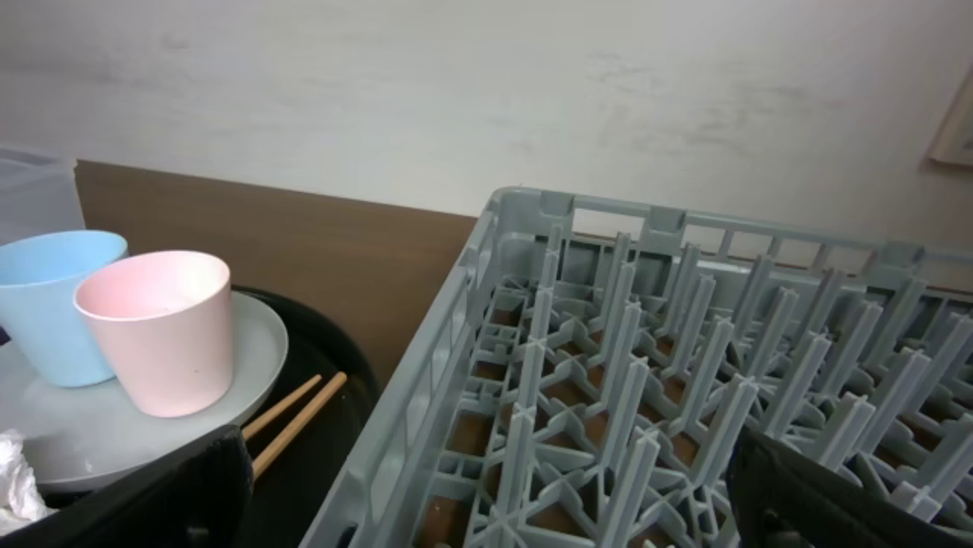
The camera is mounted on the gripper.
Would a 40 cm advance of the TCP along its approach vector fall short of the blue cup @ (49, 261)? No
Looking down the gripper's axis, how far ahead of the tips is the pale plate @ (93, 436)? ~15.3 cm
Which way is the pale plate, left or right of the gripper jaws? Left
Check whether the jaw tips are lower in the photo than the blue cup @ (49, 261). Yes
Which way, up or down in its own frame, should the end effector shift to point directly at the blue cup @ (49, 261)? Down
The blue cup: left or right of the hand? Left
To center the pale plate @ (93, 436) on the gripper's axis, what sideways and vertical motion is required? 23.5 cm left, then 14.0 cm down
